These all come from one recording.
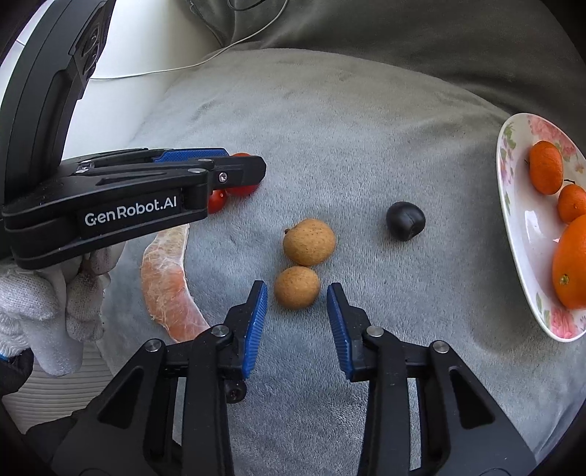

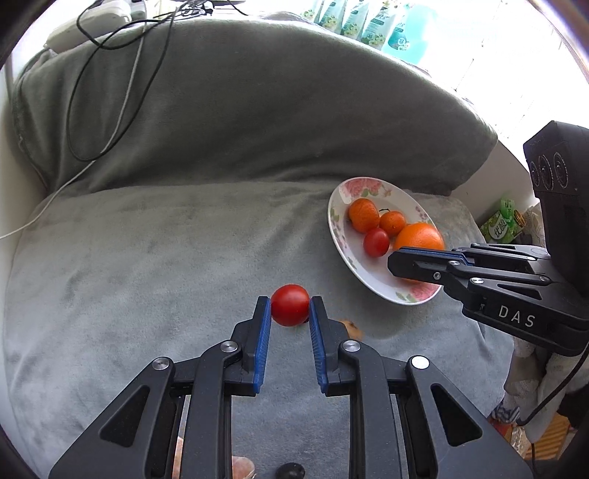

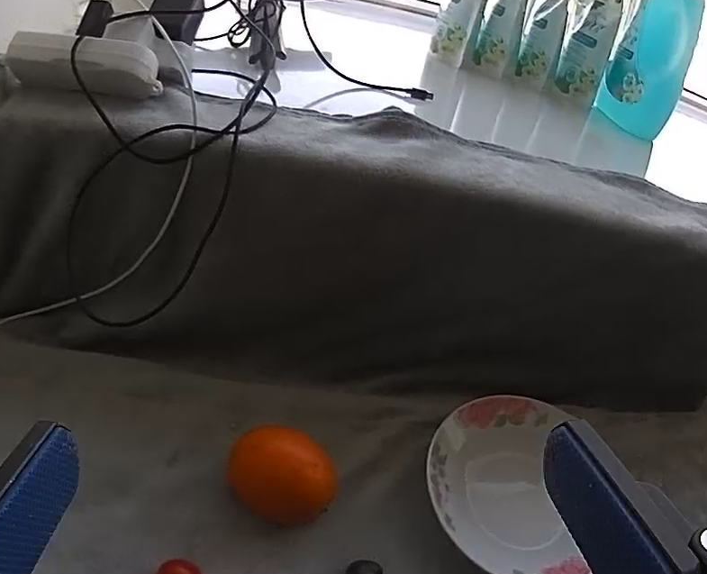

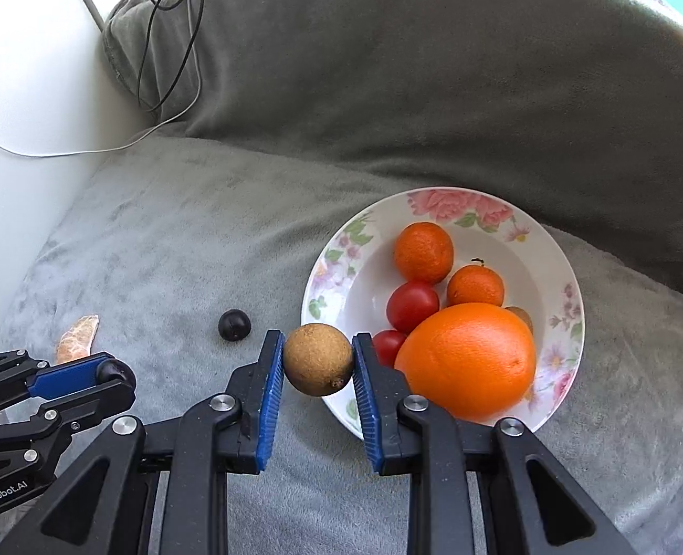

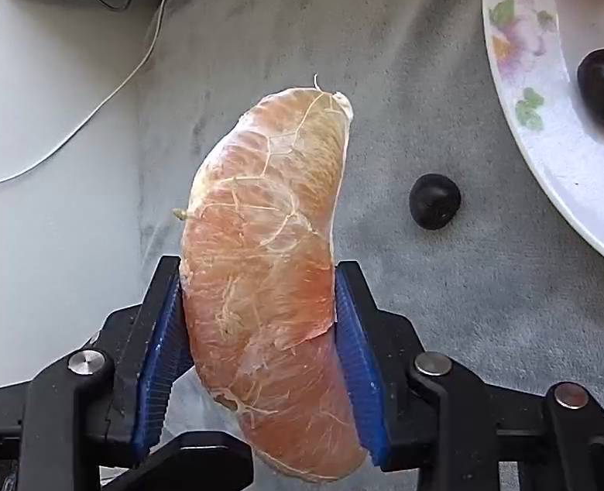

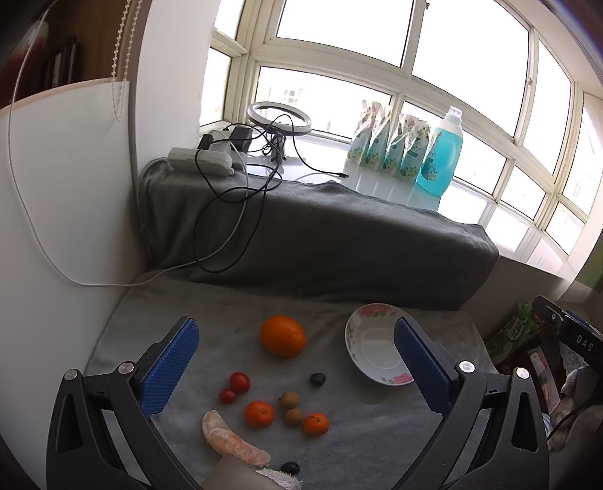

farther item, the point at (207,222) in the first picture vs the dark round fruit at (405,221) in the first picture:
The point at (207,222) in the first picture
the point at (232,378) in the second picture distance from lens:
6.6 cm
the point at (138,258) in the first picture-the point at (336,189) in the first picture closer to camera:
The point at (336,189) in the first picture
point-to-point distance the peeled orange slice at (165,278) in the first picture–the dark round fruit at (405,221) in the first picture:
16.3 cm
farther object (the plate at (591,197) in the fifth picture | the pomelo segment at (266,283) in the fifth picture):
The plate
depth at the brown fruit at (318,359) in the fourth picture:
10.9 cm
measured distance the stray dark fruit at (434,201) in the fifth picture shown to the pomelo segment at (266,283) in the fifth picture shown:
11.2 cm
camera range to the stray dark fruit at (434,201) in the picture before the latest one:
19.5 cm
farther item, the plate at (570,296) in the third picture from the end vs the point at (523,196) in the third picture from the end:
The point at (523,196) in the third picture from the end
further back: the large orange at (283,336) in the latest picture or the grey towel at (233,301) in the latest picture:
The grey towel
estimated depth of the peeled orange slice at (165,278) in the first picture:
14.3 cm
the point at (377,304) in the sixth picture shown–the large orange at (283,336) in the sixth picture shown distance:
21.9 cm
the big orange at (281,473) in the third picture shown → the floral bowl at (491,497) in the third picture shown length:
17.3 cm
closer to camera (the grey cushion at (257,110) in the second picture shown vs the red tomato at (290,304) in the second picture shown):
The red tomato
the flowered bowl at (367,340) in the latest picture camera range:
40.3 cm
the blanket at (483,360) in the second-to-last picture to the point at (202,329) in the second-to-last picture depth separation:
8.8 cm
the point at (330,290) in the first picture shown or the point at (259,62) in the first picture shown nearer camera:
The point at (330,290) in the first picture shown
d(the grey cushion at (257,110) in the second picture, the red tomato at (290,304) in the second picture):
21.2 cm
